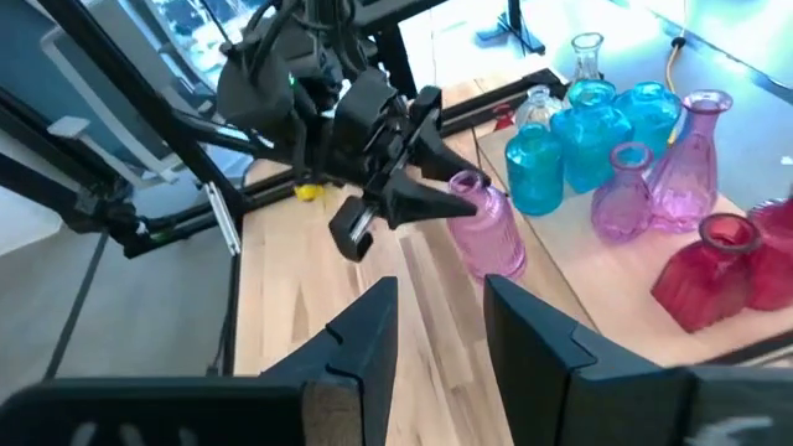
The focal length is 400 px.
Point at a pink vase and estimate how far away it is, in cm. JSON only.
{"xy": [488, 229], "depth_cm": 35.6}
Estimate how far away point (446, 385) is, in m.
0.538
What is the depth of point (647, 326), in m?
0.375
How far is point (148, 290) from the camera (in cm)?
210.5
